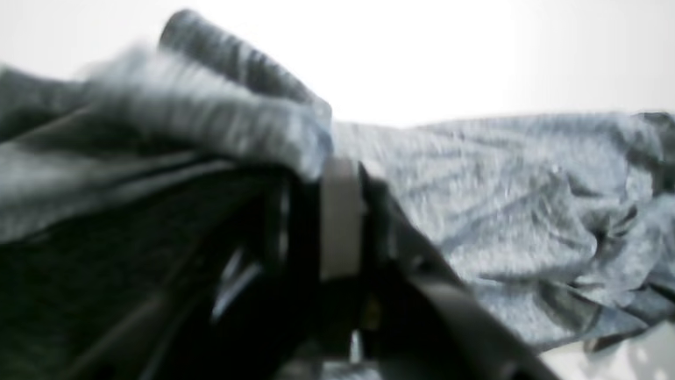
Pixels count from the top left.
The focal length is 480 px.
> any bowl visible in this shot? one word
No
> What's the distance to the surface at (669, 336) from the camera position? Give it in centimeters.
The depth is 37.8 cm.
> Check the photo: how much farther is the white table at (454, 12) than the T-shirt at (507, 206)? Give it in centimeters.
Estimated 4.3 cm.
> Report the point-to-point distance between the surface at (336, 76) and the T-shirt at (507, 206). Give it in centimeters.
About 11.8 cm, straight-line.
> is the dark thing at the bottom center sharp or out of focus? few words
Out of focus
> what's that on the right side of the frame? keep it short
Crumpled grey fabric
